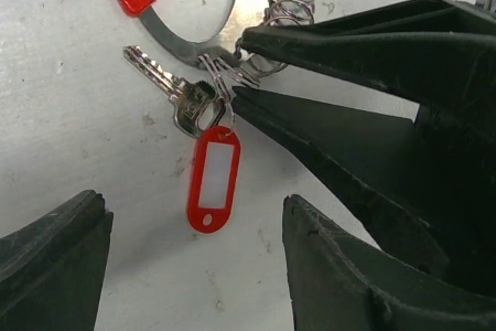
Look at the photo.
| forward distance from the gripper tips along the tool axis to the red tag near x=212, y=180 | 46 mm |
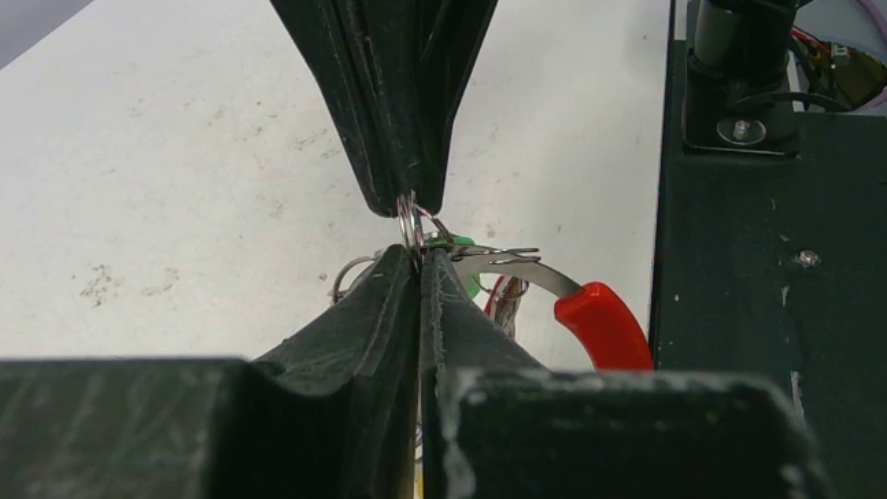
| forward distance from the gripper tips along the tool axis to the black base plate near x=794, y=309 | 67 mm |
